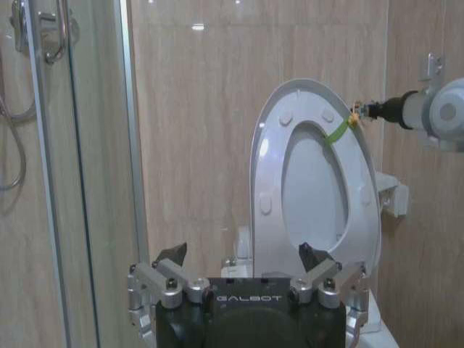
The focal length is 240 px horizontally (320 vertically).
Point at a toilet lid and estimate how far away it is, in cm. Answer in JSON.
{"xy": [313, 190], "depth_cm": 74.6}
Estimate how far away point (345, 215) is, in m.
0.705
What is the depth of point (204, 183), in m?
1.005
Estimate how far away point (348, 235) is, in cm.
68.5
